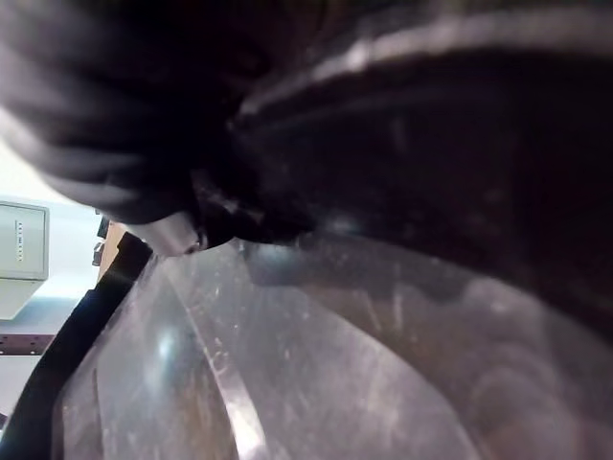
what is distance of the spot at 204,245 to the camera approx. 7.6 cm
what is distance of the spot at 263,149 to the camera approx. 6.7 cm
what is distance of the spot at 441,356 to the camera approx. 7.0 cm
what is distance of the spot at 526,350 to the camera approx. 6.2 cm
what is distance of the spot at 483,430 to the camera approx. 6.2 cm
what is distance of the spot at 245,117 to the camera approx. 6.0 cm
